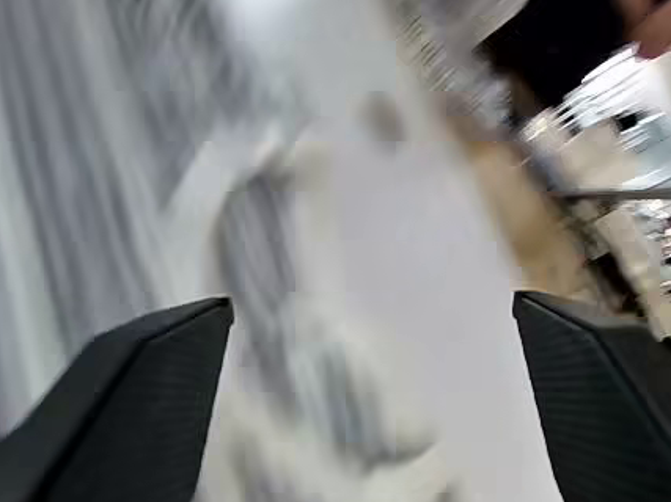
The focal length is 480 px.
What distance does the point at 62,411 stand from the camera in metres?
0.063

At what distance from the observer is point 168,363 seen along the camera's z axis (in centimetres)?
8.0

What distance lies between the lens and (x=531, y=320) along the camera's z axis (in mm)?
89

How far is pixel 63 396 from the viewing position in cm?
6.6

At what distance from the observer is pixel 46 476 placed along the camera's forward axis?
56 mm

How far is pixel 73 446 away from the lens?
0.194ft

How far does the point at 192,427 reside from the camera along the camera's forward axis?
0.088m

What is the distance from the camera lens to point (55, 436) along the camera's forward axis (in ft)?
0.196

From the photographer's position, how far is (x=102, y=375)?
0.068m
